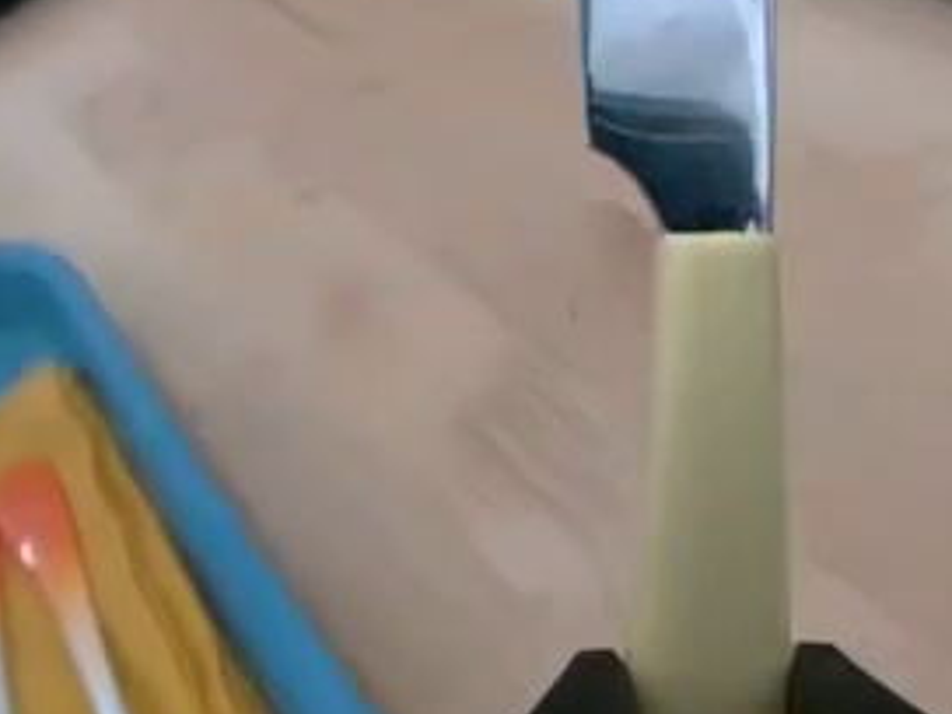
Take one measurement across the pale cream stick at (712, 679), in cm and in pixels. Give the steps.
Real span ≈ 1.3 cm
Edges: (635, 679), (785, 679)
Apparent span = 785 − 635 = 150 px
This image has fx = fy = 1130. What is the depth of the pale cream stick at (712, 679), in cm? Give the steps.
Distance = focal length × real span ÷ apparent span = 1130 × 1.3 ÷ 150 = 9.8 cm
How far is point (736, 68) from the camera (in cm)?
10.6
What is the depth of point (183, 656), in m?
0.245
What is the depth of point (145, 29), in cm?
45.2
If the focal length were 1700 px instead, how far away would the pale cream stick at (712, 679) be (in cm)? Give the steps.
Distance = focal length × real span ÷ apparent span = 1700 × 1.3 ÷ 150 = 14.7 cm
